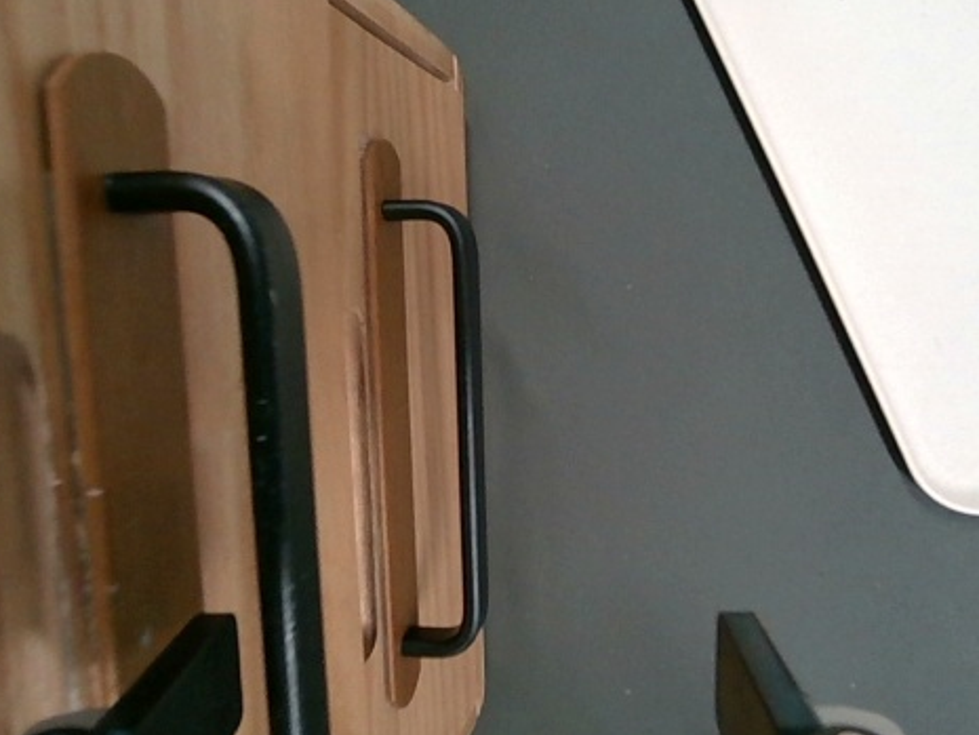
The lateral offset of the handle @ (253, 232) from the gripper fingertips is 36 millimetres left.
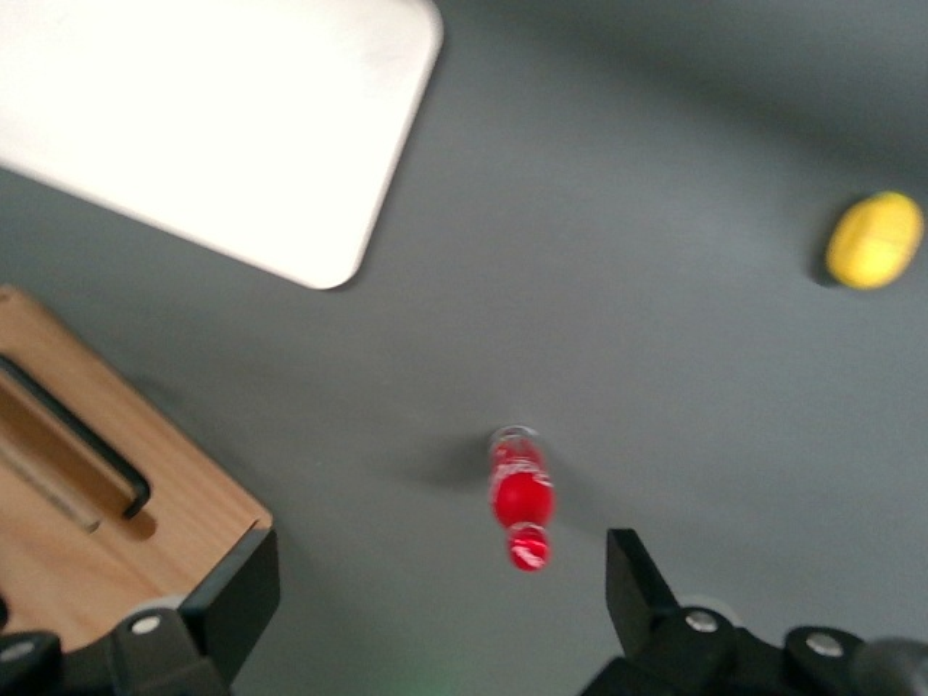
The lateral offset of the handle @ (81, 431) from the gripper fingertips is 302 millimetres left.
